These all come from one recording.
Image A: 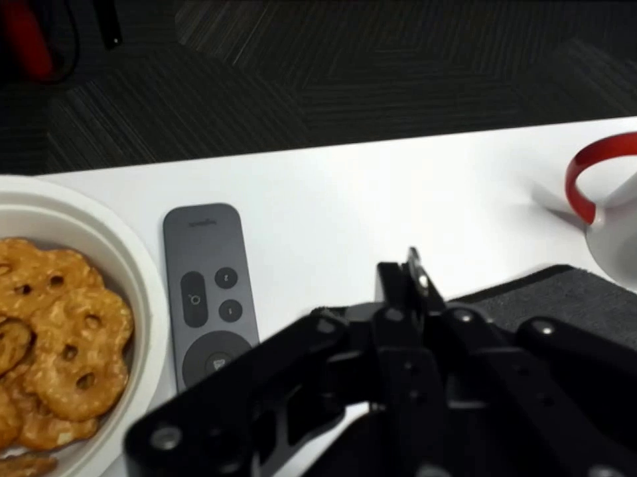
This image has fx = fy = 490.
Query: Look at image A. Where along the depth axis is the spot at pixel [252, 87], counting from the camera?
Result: 131.1 centimeters
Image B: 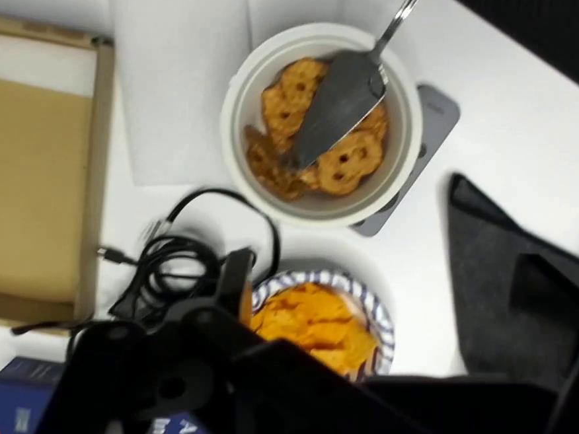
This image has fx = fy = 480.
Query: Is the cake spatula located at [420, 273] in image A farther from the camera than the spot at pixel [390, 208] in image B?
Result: no
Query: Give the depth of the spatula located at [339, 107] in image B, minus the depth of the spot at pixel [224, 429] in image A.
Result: 29.9 centimeters
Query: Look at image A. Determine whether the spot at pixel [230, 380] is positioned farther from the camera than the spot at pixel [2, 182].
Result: no
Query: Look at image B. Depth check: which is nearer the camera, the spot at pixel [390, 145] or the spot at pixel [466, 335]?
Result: the spot at pixel [390, 145]
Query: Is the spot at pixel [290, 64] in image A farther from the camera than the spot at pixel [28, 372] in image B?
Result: yes
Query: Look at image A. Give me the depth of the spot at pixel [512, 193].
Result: 34.8 centimeters
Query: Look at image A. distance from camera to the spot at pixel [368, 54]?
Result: 143.3 centimeters
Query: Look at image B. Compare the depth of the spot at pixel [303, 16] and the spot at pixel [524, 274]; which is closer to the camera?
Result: the spot at pixel [524, 274]
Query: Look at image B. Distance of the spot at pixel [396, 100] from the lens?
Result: 37.5 centimeters
